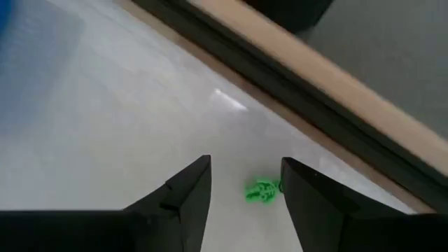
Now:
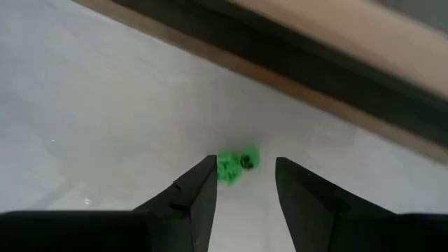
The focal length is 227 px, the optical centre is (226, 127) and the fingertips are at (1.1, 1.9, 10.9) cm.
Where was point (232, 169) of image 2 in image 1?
[271, 190]
